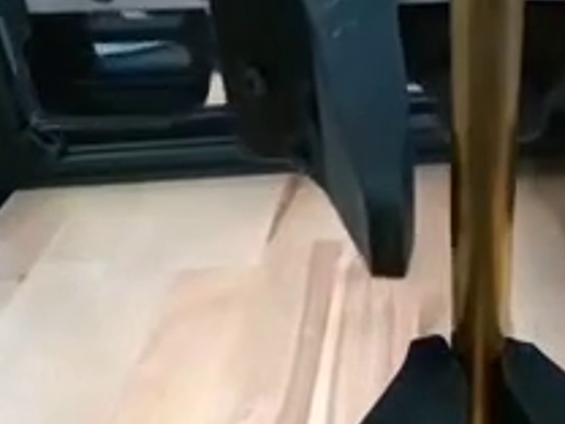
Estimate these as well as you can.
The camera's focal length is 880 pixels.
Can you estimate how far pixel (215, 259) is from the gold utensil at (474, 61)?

0.41m.

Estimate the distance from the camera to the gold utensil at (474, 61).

0.08m.

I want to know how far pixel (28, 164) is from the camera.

0.60m.

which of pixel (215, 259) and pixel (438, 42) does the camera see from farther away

Pixel (215, 259).

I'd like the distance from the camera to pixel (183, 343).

0.43m.

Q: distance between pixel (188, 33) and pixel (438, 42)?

0.05m.

